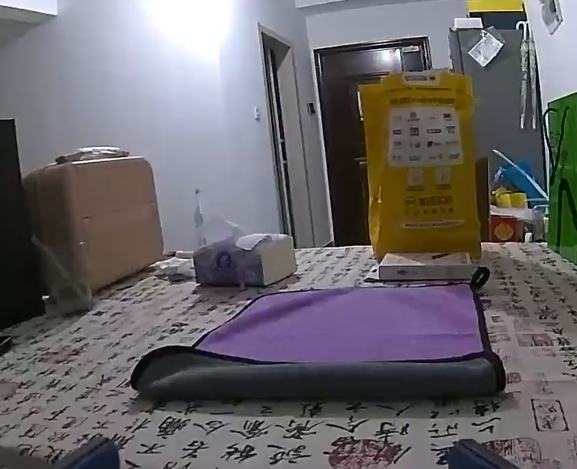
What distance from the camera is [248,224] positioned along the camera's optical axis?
356.2 cm

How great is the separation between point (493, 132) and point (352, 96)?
2163mm

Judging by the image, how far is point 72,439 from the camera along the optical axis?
0.337 meters

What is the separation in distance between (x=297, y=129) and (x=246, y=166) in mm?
1341

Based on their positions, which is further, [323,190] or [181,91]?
[323,190]

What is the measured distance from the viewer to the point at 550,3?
2149 mm

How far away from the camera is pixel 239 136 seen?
137.01 inches

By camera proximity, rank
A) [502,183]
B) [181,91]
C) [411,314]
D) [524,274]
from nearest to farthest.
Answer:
[411,314], [524,274], [502,183], [181,91]

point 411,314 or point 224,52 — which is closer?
point 411,314

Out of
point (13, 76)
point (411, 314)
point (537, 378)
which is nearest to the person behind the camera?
point (537, 378)

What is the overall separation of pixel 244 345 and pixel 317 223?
14.954 feet

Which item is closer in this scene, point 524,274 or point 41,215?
point 524,274

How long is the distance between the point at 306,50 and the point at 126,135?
7.932ft

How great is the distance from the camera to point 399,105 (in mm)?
778

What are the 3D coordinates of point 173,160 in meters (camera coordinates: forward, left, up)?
(3.372, 0.770, 0.516)

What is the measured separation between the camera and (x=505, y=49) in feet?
9.979

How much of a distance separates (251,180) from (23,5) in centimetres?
224.9

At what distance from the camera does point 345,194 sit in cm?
526.1

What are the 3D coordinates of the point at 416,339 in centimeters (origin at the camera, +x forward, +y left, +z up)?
(46.5, -12.3, -9.7)

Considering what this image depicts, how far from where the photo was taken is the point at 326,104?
5.194 meters

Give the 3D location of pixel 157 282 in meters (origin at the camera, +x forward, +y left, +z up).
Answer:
(0.895, 0.237, -0.082)

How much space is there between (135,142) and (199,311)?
3.019 meters

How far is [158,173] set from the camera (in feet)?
11.193
